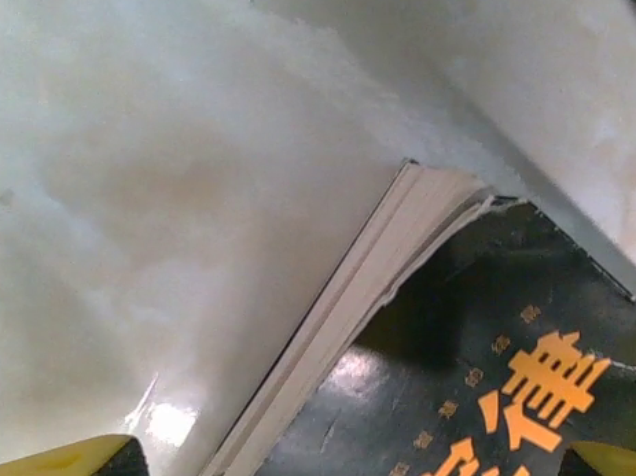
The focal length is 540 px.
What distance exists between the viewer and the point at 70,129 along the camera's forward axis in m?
0.097

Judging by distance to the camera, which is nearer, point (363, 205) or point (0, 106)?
point (0, 106)

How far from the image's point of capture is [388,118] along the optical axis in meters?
0.113

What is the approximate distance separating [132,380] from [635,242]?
0.128 metres

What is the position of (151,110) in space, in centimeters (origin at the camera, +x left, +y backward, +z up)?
(3.0, -10.0, 2.3)

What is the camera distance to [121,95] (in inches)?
3.87

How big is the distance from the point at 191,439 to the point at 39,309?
41mm

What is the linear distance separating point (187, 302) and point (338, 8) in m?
0.064

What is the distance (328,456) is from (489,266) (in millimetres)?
47

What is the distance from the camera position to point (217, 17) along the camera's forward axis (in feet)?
0.329

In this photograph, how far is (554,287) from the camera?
10.3 centimetres

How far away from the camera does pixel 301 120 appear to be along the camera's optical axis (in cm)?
10.8

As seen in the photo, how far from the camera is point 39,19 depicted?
93 mm

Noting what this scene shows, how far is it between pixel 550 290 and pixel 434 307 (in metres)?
0.025

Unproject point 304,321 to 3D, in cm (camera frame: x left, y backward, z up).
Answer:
(0.3, -11.7, -1.8)

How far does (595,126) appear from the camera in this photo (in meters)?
0.127

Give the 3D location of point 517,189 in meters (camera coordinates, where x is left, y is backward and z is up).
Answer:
(-0.047, -0.125, 0.011)

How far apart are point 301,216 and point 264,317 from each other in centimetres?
2.3

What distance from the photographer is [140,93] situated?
9.9 cm
